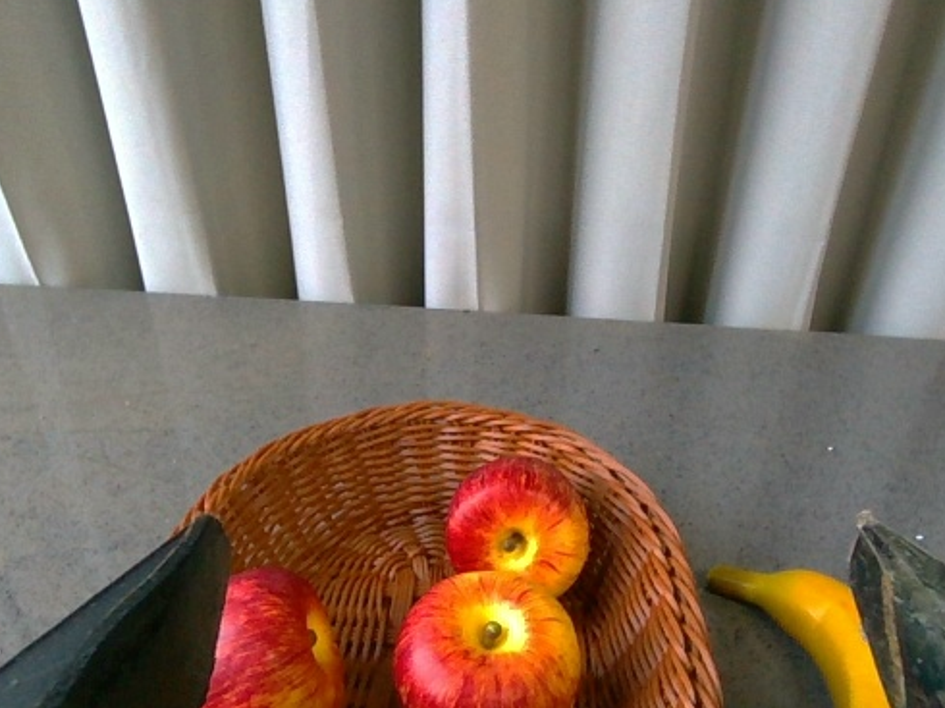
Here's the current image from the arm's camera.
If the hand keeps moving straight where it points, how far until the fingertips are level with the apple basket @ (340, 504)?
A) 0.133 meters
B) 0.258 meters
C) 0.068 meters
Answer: B
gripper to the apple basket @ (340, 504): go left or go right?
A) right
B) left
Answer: B
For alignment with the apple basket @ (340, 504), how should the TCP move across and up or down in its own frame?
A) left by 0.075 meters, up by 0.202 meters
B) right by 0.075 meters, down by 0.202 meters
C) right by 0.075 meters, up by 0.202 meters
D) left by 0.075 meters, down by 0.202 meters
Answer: D
